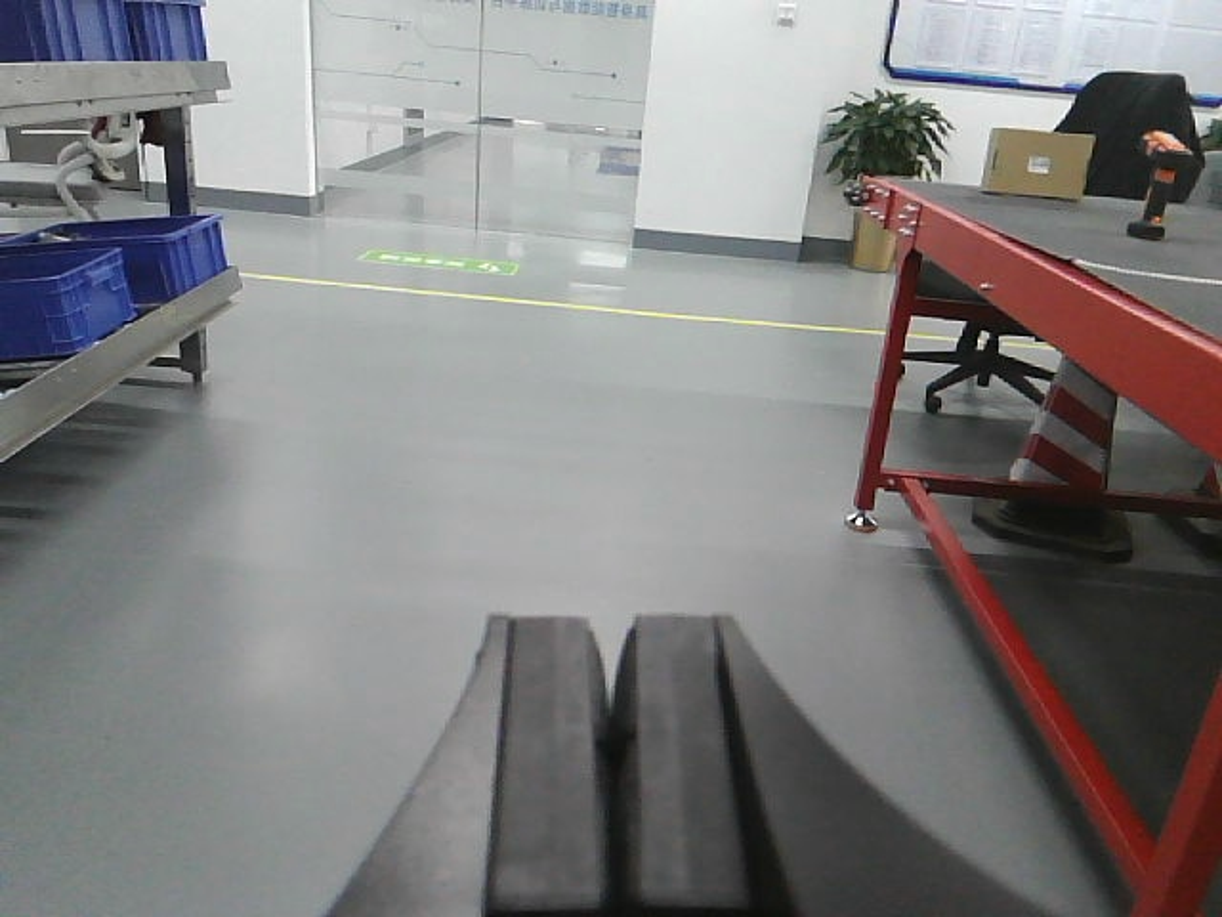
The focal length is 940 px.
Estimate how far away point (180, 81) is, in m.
2.259
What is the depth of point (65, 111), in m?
1.764
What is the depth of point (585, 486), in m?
2.391
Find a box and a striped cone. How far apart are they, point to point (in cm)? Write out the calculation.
Box: at (1041, 163), depth: about 233.8 cm
Striped cone: at (1100, 533), depth: about 214.5 cm
Difference across the image: about 89.3 cm
Depth difference = 233.8 - 214.5 = 19.3 cm
Distance = sqrt(difference across the image^2 + depth difference^2) = sqrt(89.3^2 + 19.3^2) = 91.4 cm
